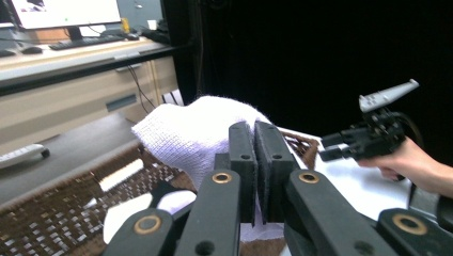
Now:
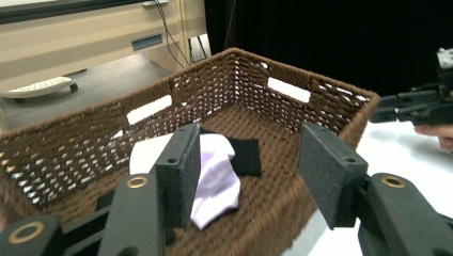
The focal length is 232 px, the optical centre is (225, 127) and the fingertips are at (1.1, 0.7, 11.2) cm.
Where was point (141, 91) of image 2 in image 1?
[112, 159]
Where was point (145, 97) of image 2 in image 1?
[117, 164]
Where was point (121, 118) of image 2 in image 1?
[94, 187]
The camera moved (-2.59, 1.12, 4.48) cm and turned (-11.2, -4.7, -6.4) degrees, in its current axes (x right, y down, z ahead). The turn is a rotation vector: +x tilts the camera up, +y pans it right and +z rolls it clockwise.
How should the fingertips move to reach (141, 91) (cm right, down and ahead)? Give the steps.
Match in image 1: (112, 159)
Lens distortion: small
With the camera's turn undone = (112, 159) rotated by (11.2, 4.7, 6.4) degrees = (135, 102)
Disparity in y = 102 − 91 = 11 px
Pixels from centre = 102 − 127 = -25 px
Depth = (focal length × move down − pixels from centre × move ahead) / disparity = (232 × 1.12 − (-25) × 4.48) / 11 = (259.84 − (-112)) / 11 = 371.84 / 11 = 33.8 cm
Right of the camera = (x − centre x) × depth / focal length = (141 − 225) × 33.8 / 232 = -12.2 cm
Down from the camera = (y − centre y) × depth / focal length = (91 − 127) × 33.8 / 232 = -5.2 cm
Offset = (right, down, depth) − fingertips = (-12.2, -5.2, 33.8) − (1.1, 0.7, 11.2) = (-13.3, -5.9, 22.6) cm
If I closed now, would that point be between the fingertips? no
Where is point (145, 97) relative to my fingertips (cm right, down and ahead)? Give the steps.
Match in image 1: (117, 164)
Lens distortion: small
With the camera's turn undone = (117, 164) rotated by (11.2, 4.7, 6.4) degrees = (139, 107)
Disparity in y = 107 − 97 = 10 px
Pixels from centre = 107 − 127 = -20 px
Depth = (focal length × move down − pixels from centre × move ahead) / disparity = (232 × 1.12 − (-20) × 4.48) / 10 = (259.84 − (-89.6)) / 10 = 349.44 / 10 = 34.9 cm
Right of the camera = (x − centre x) × depth / focal length = (145 − 225) × 34.9 / 232 = -12.0 cm
Down from the camera = (y − centre y) × depth / focal length = (97 − 127) × 34.9 / 232 = -4.5 cm
Offset = (right, down, depth) − fingertips = (-12.0, -4.5, 34.9) − (1.1, 0.7, 11.2) = (-13.1, -5.2, 23.7) cm
If I closed now, would that point be between the fingertips? no
